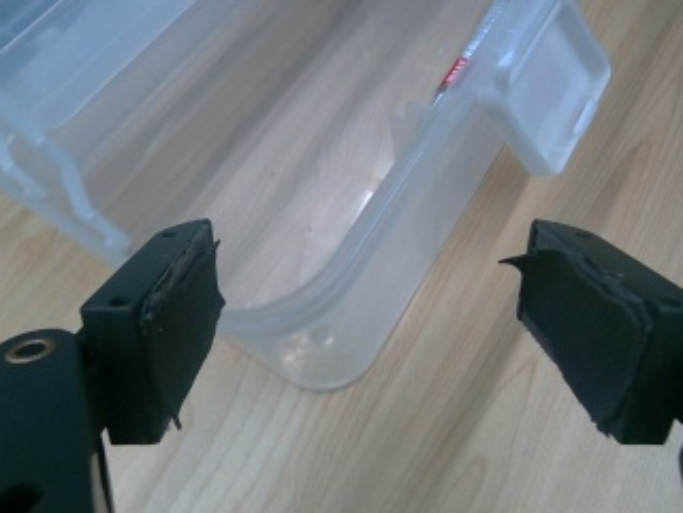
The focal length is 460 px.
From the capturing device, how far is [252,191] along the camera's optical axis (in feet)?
0.932

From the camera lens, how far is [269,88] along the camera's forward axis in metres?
0.327

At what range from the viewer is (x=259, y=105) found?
32.0cm

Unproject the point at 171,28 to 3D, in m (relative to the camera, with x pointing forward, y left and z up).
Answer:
(0.383, 0.142, 0.190)

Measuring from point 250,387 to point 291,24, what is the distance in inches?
10.98

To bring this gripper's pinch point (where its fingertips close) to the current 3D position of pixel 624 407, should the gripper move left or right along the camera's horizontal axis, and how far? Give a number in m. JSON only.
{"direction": "right", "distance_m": 0.036}

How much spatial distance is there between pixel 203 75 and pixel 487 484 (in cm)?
32.2

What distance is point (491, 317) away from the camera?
0.220 metres

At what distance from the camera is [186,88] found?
342 mm

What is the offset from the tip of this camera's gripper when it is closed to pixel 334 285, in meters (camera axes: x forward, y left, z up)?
(0.129, 0.012, -0.008)

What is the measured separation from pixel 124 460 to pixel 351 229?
16.1 centimetres

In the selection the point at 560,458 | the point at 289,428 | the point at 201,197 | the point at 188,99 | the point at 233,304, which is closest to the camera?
the point at 560,458

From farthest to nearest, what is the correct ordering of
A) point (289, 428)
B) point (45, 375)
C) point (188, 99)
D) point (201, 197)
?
1. point (188, 99)
2. point (201, 197)
3. point (289, 428)
4. point (45, 375)

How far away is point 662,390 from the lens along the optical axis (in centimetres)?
7.0

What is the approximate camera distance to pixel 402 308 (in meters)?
0.230

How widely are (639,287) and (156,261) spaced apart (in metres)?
0.081

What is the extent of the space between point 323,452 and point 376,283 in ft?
0.278

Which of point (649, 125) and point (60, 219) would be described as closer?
point (649, 125)

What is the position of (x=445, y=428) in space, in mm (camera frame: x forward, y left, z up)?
(201, -45, -74)

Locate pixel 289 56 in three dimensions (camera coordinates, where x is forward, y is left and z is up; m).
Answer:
(0.340, 0.039, 0.147)

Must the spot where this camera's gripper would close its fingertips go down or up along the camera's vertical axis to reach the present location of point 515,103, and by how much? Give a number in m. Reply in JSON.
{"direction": "up", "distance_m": 0.067}

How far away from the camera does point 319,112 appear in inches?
12.09

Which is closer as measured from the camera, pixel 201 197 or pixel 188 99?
pixel 201 197

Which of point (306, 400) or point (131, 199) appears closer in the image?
point (306, 400)

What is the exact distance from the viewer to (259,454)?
20.9 cm

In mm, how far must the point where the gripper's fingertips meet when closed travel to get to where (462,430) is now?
117

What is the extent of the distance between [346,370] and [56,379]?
0.168m
